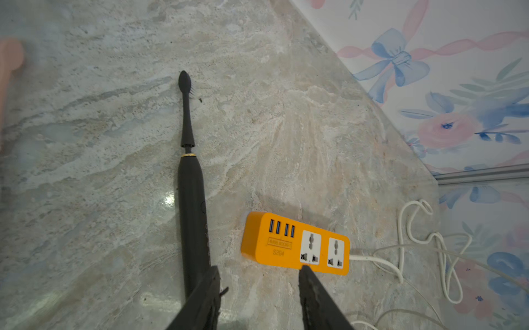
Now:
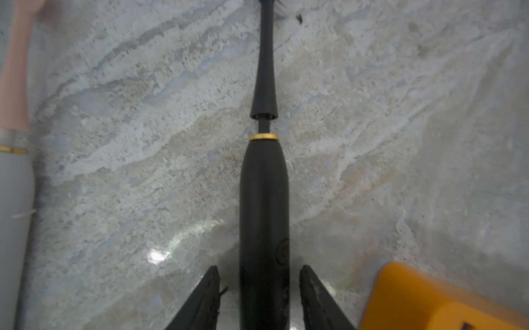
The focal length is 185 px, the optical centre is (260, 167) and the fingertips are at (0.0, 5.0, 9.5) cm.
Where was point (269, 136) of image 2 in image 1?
[192, 154]
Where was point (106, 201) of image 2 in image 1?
[72, 200]
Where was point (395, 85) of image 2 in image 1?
[244, 134]
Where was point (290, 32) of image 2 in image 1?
[196, 105]
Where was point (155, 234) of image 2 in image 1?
[116, 218]
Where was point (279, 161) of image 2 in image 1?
[198, 167]
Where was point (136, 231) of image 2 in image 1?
[100, 218]
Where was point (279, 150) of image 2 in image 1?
[197, 161]
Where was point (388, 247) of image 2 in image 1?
[249, 205]
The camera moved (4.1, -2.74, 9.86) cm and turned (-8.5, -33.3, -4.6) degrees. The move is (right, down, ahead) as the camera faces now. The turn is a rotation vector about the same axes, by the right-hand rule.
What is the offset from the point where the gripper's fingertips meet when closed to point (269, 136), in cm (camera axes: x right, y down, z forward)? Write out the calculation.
In image 1: (192, 154)
Lens distortion: small
With the camera's turn undone = (192, 154) rotated by (8.5, 33.3, 4.6) degrees = (305, 125)
Parallax in x = 305 - 269 = 36 px
Pixels from centre = 305 - 260 = 45 px
Depth = (focal length · move right - pixels from centre · move ahead) / parallax = (185 · 4.1 - 45 · 9.86) / 36 = (758.5 - 443.7) / 36 = 314.8 / 36 = 8.7 cm
Right of the camera = (x - centre x) · depth / focal length = (269 - 260) · 8.7 / 185 = 0.4 cm
Down from the camera = (y - centre y) · depth / focal length = (136 - 167) · 8.7 / 185 = -1.5 cm
From the fingertips = (right, down, depth) - fingertips = (0.4, -1.5, 8.7) - (0.0, 5.0, 9.5) = (0.4, -6.5, -0.8) cm
Is that point where the fingertips would close? no
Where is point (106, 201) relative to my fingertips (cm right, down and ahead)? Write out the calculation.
In image 1: (72, 200)
Lens distortion: small
With the camera's turn undone = (72, 200) rotated by (8.5, 33.3, 4.6) degrees = (220, 159)
Parallax in x = 220 - 106 = 114 px
Pixels from centre = 220 - 260 = -40 px
Depth = (focal length · move right - pixels from centre · move ahead) / parallax = (185 · 4.1 - (-40) · 9.86) / 114 = (758.5 - (-394.4)) / 114 = 1152.9 / 114 = 10.1 cm
Right of the camera ≈ -8.4 cm
Down from the camera ≈ 1.7 cm
From the fingertips = (right, down, depth) - fingertips = (-8.4, 1.7, 10.1) - (0.0, 5.0, 9.5) = (-8.4, -3.3, 0.6) cm
Is that point where the fingertips would close? no
